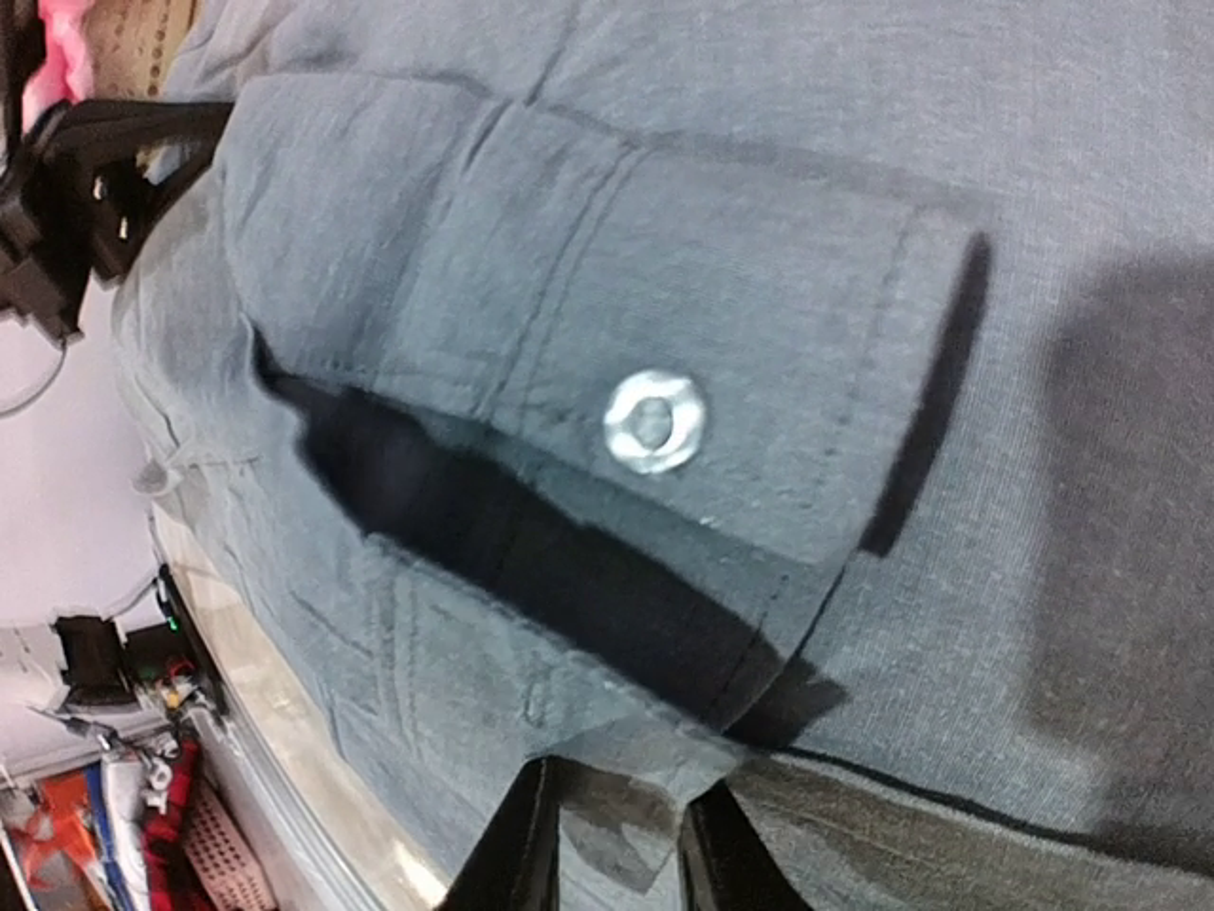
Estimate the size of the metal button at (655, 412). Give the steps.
True size ≈ 1.3 cm
Opposite edges: (655, 371), (655, 473)
Apparent size = 473 - 371 = 102 px
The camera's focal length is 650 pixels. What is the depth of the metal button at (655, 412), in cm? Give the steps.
Distance from the camera = focal length * true size / apparent size = 650 * 1.3 / 102 = 8.3 cm
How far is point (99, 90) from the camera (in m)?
0.292
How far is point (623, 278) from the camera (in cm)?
8.6
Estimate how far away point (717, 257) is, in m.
0.078
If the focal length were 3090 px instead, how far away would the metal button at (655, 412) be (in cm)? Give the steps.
Distance from the camera = focal length * true size / apparent size = 3090 * 1.3 / 102 = 39.4 cm
